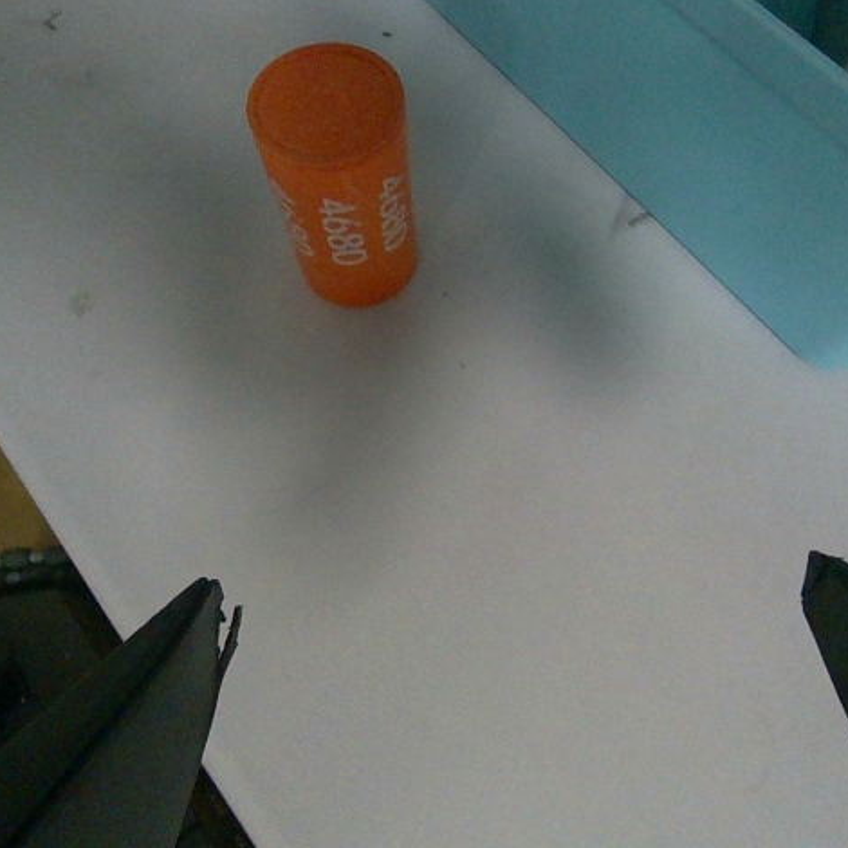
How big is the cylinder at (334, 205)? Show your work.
True size ≈ 8.9 cm
Opposite edges: (321, 43), (343, 306)
Size in the image = sqrt((343 - 321)^2 + (306 - 43)^2) = 264 px
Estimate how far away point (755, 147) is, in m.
0.21
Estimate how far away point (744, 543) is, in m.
0.24
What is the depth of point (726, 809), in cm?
21.2
